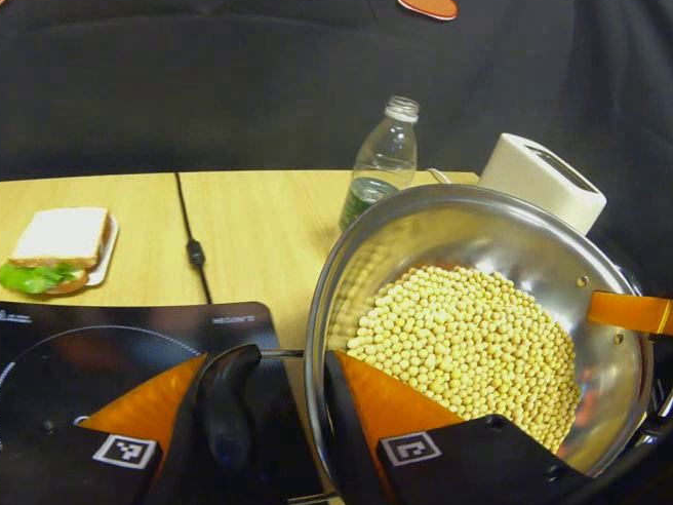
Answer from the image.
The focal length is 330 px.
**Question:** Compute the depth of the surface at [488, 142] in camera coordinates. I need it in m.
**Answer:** 0.751 m

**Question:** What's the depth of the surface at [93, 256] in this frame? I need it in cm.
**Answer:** 28.2 cm

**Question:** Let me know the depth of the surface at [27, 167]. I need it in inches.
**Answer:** 15.6 in

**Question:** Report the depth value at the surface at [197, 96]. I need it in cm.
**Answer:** 42.6 cm

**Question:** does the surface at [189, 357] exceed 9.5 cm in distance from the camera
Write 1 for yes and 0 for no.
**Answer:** 1

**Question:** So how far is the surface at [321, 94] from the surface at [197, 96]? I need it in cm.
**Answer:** 21.3 cm

